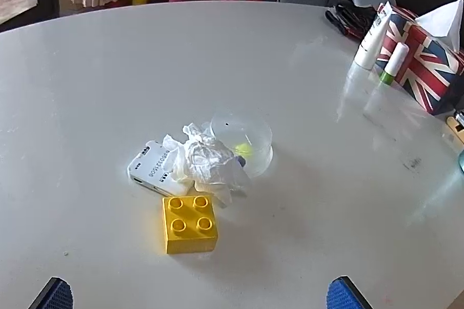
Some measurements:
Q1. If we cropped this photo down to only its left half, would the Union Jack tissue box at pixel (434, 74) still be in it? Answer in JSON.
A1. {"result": "no"}

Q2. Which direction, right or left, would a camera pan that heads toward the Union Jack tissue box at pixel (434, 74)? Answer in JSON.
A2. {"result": "right"}

